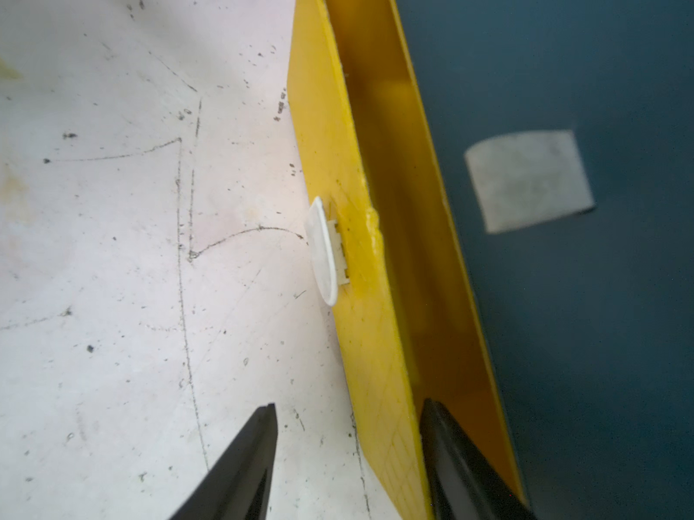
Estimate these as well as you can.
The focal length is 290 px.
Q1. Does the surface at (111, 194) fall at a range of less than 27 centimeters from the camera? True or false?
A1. true

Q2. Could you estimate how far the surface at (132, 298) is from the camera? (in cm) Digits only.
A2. 13

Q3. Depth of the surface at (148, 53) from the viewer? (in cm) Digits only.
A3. 14

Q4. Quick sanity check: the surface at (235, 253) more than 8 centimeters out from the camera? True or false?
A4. true

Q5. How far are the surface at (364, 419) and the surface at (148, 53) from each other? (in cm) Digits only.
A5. 19

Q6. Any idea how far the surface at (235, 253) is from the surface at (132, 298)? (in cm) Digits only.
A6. 5

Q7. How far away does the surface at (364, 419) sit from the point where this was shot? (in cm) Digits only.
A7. 13

